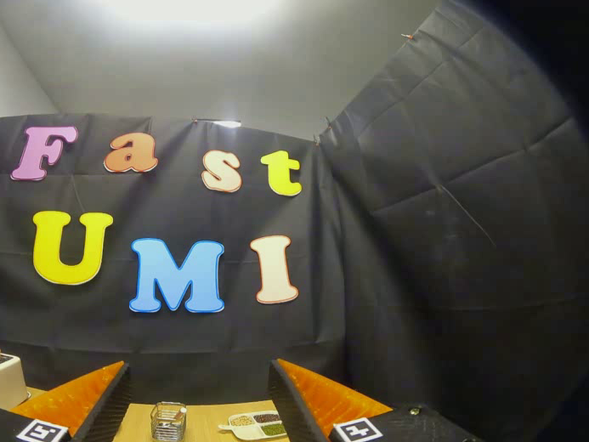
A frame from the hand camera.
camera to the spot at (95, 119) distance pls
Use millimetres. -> approx. 973 mm
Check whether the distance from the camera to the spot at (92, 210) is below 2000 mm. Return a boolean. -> true
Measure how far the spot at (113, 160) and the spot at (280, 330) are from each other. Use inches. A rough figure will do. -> approx. 39 in
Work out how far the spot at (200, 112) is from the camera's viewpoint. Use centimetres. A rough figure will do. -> approx. 248 cm
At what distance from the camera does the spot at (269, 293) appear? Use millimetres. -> approx. 905 mm
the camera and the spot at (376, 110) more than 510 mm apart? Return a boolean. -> true
